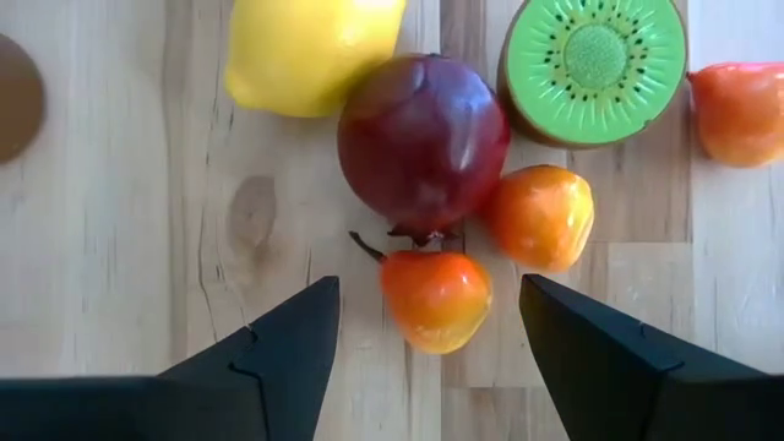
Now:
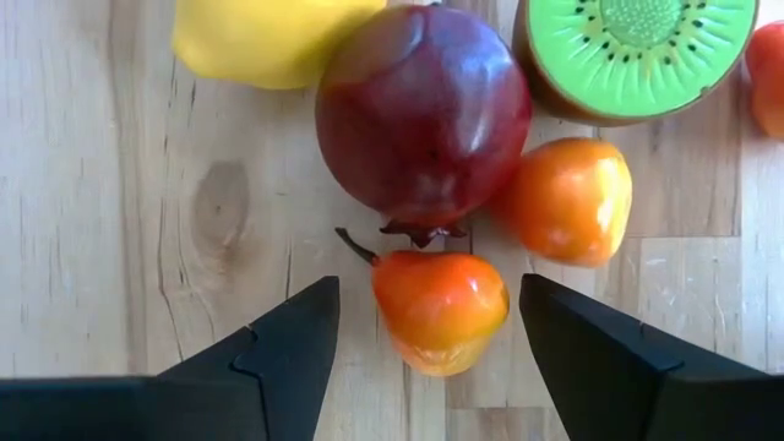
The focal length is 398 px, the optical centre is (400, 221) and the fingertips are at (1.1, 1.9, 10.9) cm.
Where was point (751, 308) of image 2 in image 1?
[702, 303]
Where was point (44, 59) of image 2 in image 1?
[109, 87]
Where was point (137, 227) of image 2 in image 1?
[182, 229]
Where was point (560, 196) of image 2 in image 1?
[533, 210]
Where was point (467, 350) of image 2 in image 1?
[459, 332]
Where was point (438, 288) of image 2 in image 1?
[435, 281]
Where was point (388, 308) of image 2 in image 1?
[393, 298]
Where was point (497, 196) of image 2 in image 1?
[482, 207]
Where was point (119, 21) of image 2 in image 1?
[172, 57]
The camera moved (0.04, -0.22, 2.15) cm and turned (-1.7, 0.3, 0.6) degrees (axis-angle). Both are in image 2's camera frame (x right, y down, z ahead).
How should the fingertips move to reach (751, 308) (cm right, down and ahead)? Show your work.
Same point in image 1: (702, 303)
Lens distortion: small
Corrected for the turn = (702, 303) rotated by (1.7, -0.3, -0.6) degrees = (698, 287)
Disparity in x = 698 - 751 = -53 px
Pixels from centre = 698 - 400 = 298 px
Depth = (focal length · move right - pixels from centre · move ahead) / disparity = (398 · 0.04 - 298 · 2.15) / (-53) = (15.92 - 640.7) / (-53) = -624.78 / (-53) = 11.8 cm
Right of the camera ≈ 10.6 cm
Down from the camera ≈ 2.6 cm
Offset = (right, down, depth) - fingertips = (10.6, 2.6, 11.8) - (1.1, 1.9, 10.9) = (9.5, 0.7, 0.9) cm
Between the fingers? no
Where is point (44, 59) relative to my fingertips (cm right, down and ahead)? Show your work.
Same point in image 1: (109, 87)
Lens distortion: small
Corrected for the turn = (109, 87) rotated by (1.7, -0.3, -0.6) degrees = (101, 76)
Disparity in x = 101 - 44 = 57 px
Pixels from centre = 101 - 400 = -299 px
Depth = (focal length · move right - pixels from centre · move ahead) / disparity = (398 · 0.04 - (-299) · 2.15) / 57 = (15.92 - (-642.85)) / 57 = 658.77 / 57 = 11.6 cm
Right of the camera = (x - centre x) · depth / focal length = (44 - 400) · 11.6 / 398 = -10.4 cm
Down from the camera = (y - centre y) · depth / focal length = (59 - 221) · 11.6 / 398 = -4.7 cm
Offset = (right, down, depth) - fingertips = (-10.4, -4.7, 11.6) - (1.1, 1.9, 10.9) = (-11.5, -6.6, 0.7) cm
Between the fingers? no
